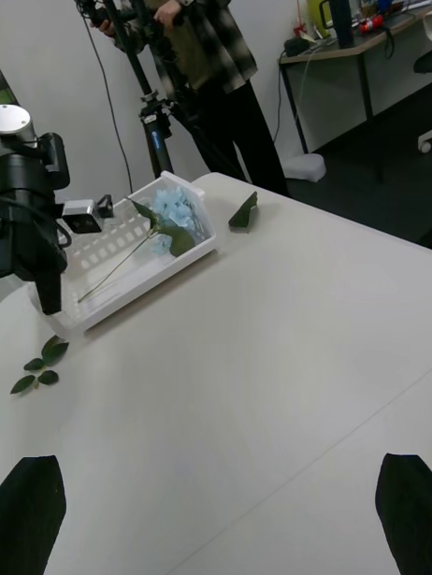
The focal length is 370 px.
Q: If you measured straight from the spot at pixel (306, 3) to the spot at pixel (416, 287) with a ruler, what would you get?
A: ~241.4 centimetres
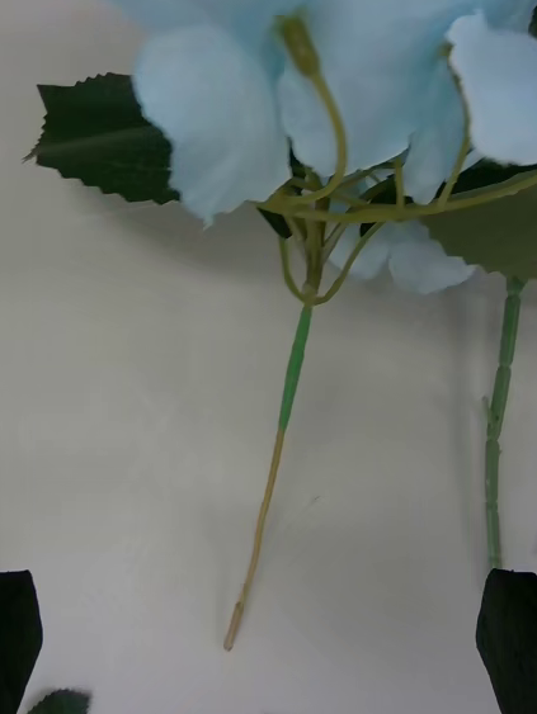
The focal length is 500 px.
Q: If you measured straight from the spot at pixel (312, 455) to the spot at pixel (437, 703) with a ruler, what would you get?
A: ~16.6 centimetres
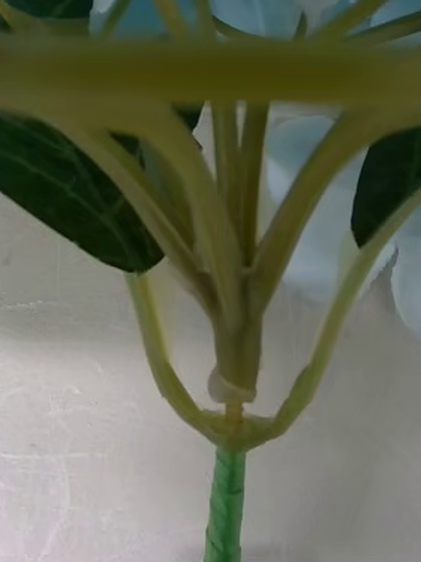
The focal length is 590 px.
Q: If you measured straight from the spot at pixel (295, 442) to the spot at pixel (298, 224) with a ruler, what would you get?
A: ~4.6 centimetres
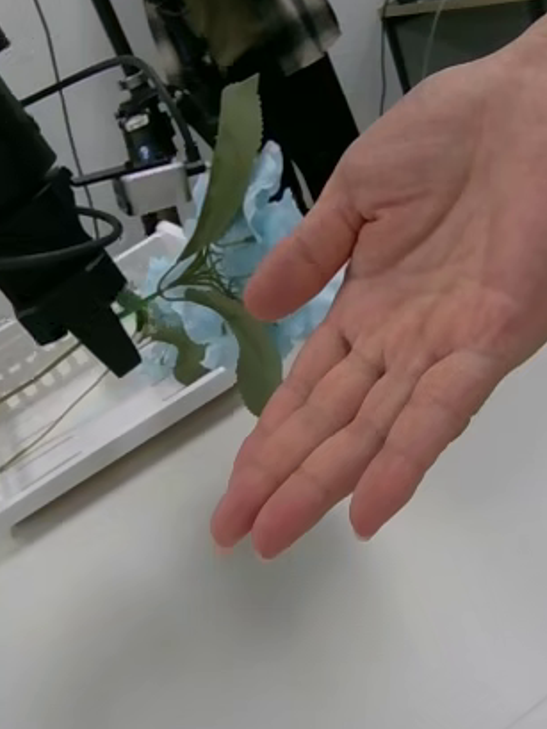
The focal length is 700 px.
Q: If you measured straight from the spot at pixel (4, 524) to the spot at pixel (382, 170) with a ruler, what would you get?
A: ~54.4 centimetres
